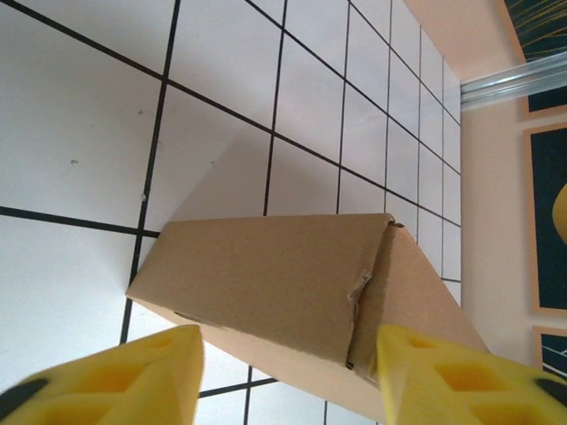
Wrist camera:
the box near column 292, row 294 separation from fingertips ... 2.7 centimeters
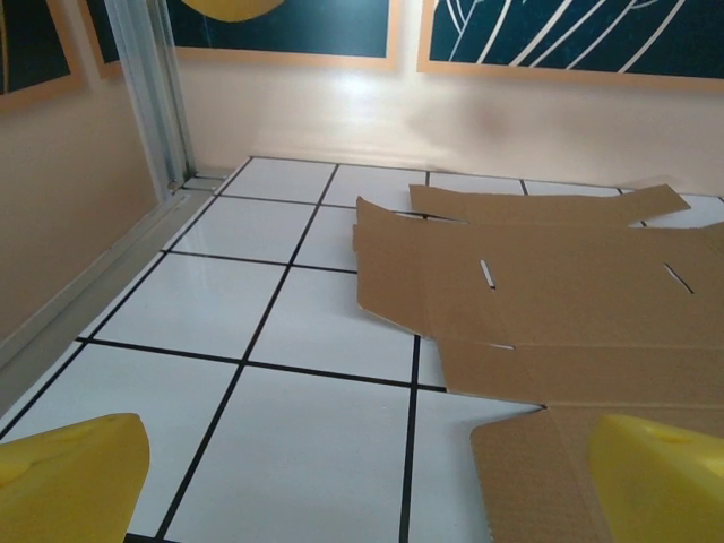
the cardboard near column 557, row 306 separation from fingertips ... 25.4 centimeters
